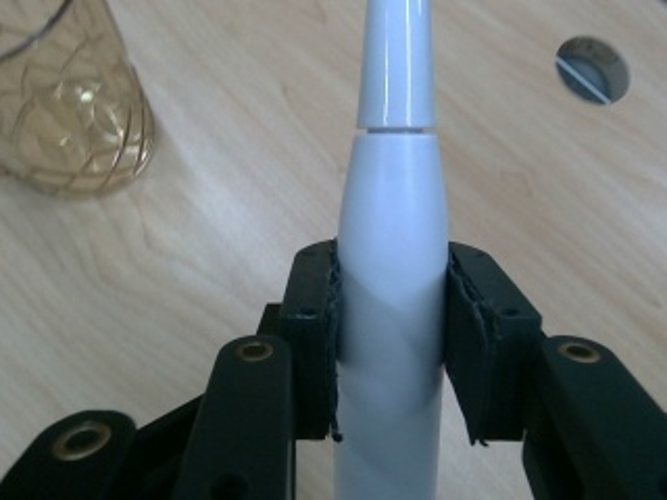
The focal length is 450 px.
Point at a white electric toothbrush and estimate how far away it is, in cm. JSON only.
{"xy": [394, 219], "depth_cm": 8.1}
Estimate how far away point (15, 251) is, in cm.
20.7
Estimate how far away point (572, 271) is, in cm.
24.4
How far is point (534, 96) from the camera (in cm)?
27.2
